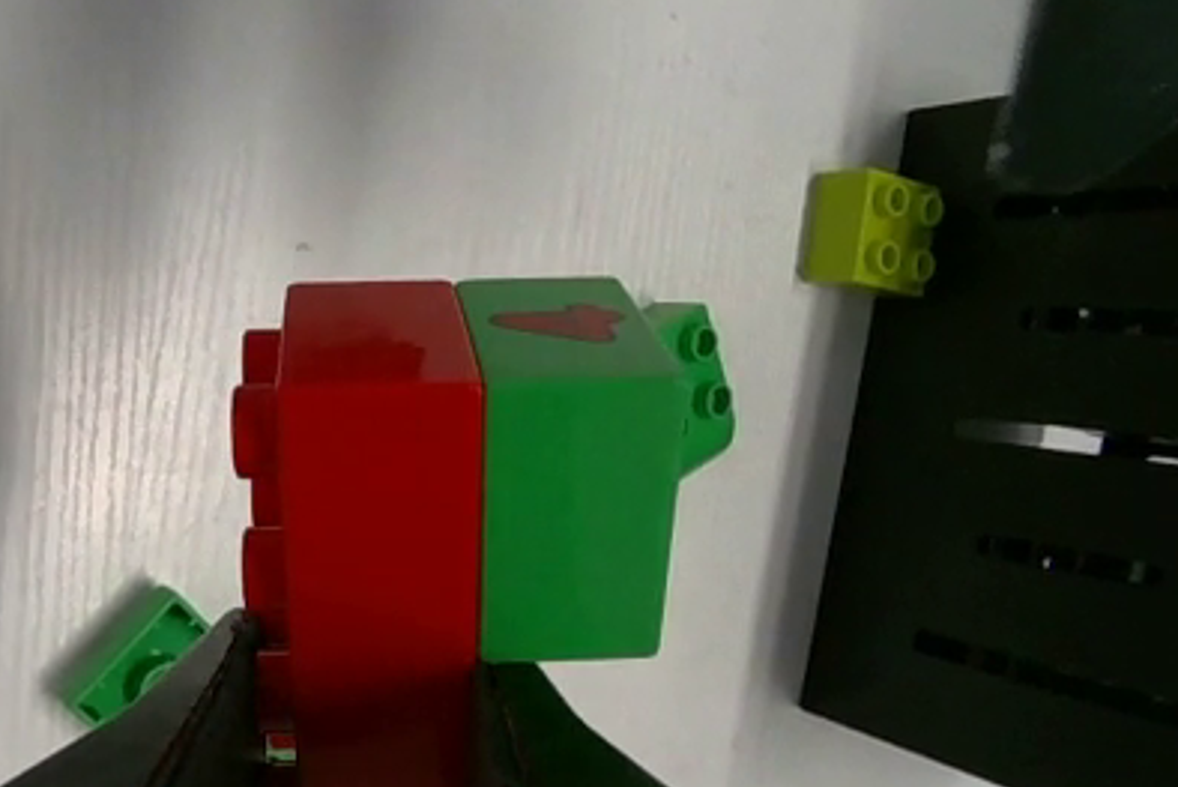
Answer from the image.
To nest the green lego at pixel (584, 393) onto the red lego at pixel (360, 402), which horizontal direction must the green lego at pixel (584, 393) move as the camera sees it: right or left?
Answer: left
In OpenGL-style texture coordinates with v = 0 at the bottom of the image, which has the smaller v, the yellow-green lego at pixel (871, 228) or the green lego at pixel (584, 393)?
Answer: the green lego
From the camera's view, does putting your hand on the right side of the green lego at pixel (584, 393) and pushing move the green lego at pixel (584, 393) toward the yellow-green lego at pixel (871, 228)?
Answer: no
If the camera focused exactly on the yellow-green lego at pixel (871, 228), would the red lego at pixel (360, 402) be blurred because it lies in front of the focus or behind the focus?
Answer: in front of the focus
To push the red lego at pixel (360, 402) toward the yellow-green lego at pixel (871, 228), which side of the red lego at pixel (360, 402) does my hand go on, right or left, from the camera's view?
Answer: left
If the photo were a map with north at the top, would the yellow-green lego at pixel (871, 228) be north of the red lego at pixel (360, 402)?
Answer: yes
